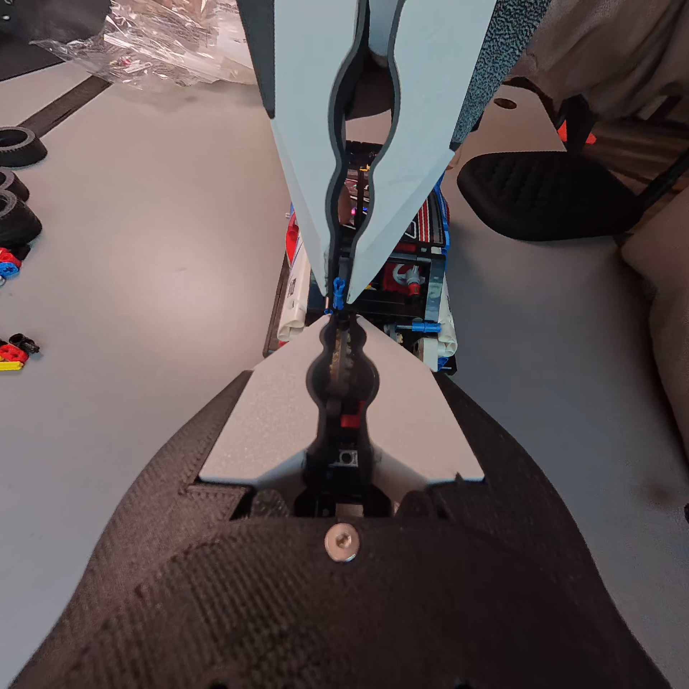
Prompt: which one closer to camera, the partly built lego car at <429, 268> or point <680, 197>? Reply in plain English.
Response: The partly built lego car at <429, 268>, it seems.

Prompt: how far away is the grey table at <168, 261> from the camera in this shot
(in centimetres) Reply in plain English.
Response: The grey table at <168, 261> sits about 22.2 centimetres away.

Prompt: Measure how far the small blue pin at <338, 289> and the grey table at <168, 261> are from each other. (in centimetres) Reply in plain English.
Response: They're about 17.1 centimetres apart.

